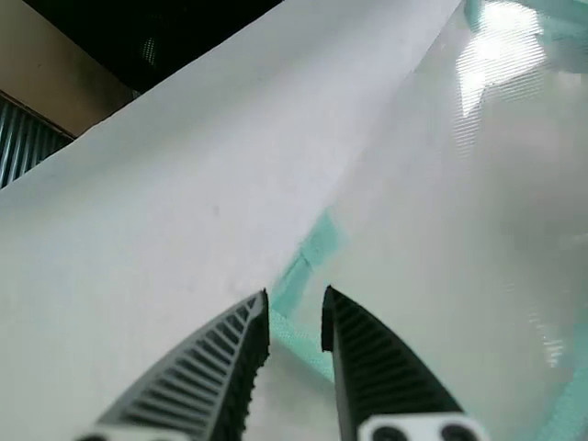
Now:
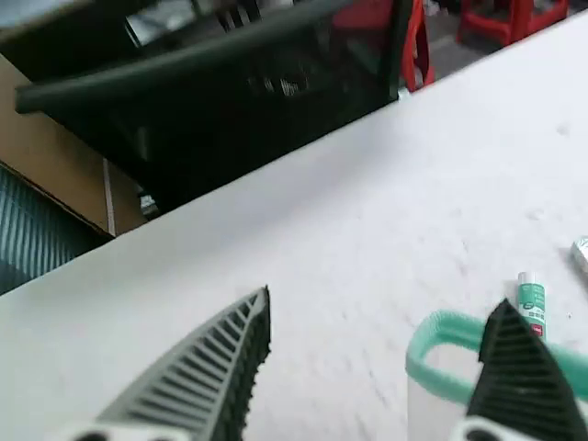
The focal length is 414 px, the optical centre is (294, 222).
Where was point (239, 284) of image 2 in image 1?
[220, 146]
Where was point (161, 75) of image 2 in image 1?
out of view
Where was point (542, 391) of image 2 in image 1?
on the gripper
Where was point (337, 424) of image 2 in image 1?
hidden
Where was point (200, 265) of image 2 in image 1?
[172, 131]
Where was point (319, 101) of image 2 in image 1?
out of view
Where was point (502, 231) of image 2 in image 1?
out of view
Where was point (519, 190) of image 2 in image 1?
out of view
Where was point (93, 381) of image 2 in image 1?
[32, 288]
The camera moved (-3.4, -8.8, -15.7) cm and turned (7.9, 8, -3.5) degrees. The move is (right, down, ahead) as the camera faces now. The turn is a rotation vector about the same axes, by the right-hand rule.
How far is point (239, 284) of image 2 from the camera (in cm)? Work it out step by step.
Match in image 1: (220, 146)
Lens distortion: small
Without the rotation = (220, 146) rotated by (-7.9, -8, 3.5) degrees = (163, 196)
Shift in y = 196 − 284 = -88 px
Pixels from centre = 196 − 222 = -26 px
Depth = (focal length × move down − pixels from centre × move ahead) ÷ shift = (414 × (-8.8) − (-26) × (-15.7)) ÷ (-88) = (-3643.2 − 408.2) ÷ (-88) = -4051.4 ÷ (-88) = 46.0 cm
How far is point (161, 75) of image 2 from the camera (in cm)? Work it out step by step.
Match in image 1: out of view, so can't triangulate
Estimated depth ≈ 49.2 cm
